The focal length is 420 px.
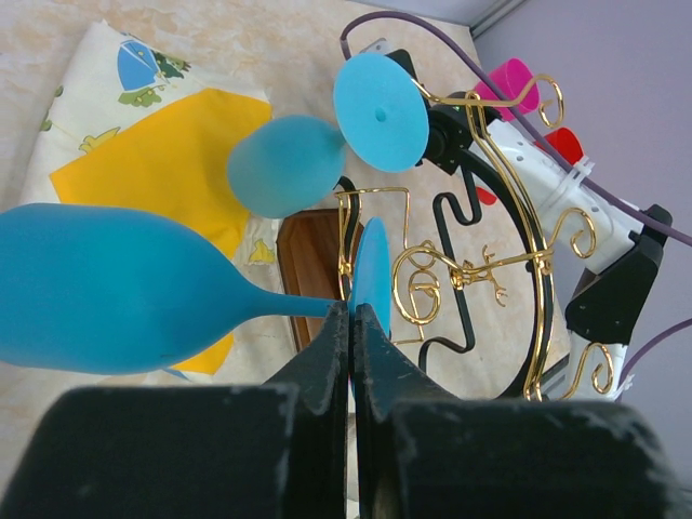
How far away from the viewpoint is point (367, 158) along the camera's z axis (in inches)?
9.80

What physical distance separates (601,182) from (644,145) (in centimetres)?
9.2

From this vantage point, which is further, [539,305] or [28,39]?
[28,39]

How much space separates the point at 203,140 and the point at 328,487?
41.9cm

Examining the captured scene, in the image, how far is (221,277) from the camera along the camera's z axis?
0.177 metres

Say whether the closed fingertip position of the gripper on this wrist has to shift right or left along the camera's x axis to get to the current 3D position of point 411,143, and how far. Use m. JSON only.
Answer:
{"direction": "right", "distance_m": 0.038}

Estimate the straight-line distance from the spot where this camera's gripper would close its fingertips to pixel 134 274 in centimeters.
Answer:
8.9

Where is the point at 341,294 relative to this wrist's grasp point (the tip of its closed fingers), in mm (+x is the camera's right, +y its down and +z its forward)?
(-14, 24, 377)

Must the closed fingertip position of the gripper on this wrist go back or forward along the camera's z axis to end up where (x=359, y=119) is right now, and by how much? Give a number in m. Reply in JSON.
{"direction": "forward", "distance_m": 0.101}

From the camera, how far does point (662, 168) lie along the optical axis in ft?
2.351

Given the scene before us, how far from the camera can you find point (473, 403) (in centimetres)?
3.3

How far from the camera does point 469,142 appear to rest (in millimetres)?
419

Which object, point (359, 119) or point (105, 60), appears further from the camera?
point (105, 60)

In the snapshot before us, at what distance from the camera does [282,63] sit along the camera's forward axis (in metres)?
0.572

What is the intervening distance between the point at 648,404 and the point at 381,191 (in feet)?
2.245

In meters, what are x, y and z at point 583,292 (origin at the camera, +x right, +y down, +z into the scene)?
(0.236, 0.033, 0.428)

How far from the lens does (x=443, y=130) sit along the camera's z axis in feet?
1.412

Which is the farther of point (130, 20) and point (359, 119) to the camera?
point (130, 20)

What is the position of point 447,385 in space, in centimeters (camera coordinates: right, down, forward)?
(14.3, 18.7, 62.9)

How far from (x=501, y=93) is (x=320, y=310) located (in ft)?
1.414

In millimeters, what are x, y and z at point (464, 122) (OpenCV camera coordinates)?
(112, -137, 418)

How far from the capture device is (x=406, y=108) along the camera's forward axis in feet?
0.894

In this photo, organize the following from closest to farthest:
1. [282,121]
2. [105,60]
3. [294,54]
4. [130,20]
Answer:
[282,121]
[105,60]
[130,20]
[294,54]

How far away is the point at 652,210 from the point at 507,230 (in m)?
0.395

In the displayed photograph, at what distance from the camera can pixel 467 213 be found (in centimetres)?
74.0

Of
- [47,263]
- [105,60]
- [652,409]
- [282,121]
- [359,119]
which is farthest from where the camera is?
[652,409]

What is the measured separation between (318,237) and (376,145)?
28.0 cm
